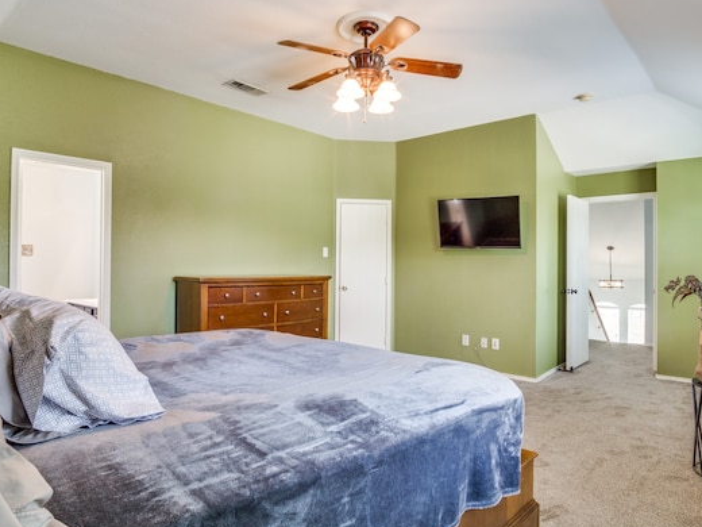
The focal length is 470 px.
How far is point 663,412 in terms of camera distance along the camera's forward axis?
3627mm

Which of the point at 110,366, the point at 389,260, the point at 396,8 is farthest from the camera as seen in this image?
the point at 389,260

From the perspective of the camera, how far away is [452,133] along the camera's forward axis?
5.14 m

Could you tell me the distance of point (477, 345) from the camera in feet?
16.4

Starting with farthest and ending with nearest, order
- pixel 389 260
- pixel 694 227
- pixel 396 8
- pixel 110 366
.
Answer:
1. pixel 389 260
2. pixel 694 227
3. pixel 396 8
4. pixel 110 366

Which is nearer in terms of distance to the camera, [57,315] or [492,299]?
[57,315]

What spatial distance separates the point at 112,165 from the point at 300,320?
2025 millimetres

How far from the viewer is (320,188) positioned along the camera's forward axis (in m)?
5.38

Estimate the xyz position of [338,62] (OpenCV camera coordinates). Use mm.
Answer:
(-90, -1457, 3442)

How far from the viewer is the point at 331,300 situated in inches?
214

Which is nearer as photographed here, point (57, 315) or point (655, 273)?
point (57, 315)

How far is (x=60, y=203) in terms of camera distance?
5.17 metres

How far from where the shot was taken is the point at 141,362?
195 cm

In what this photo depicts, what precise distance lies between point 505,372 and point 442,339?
773 mm

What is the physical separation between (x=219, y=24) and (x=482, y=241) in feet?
10.5

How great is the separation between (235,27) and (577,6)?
197 centimetres

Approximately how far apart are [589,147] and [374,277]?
273 centimetres

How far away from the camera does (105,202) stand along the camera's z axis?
145 inches

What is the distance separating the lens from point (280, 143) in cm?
495

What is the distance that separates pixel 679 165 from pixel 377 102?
12.0 ft

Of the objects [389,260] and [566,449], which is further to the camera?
[389,260]

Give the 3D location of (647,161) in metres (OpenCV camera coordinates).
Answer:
(3.08, -1.06, 4.82)

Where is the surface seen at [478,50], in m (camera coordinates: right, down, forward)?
(0.85, -1.42, 3.13)
